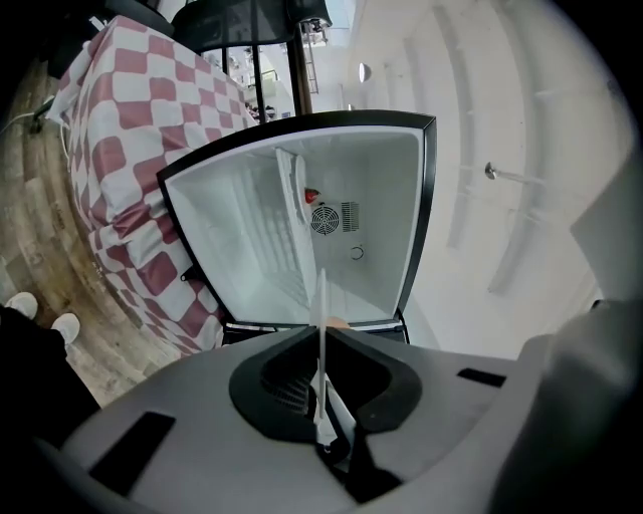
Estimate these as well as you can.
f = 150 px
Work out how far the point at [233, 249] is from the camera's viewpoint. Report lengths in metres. roughly 0.383 metres
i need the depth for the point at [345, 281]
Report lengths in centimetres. roughly 44.7 centimetres
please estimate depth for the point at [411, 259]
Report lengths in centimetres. roughly 24.2 centimetres
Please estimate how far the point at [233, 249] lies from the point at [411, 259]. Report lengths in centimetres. roughly 42.3 centimetres
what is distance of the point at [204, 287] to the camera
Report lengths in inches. roughly 12.8 inches
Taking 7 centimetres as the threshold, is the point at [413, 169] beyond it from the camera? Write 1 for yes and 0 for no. 1
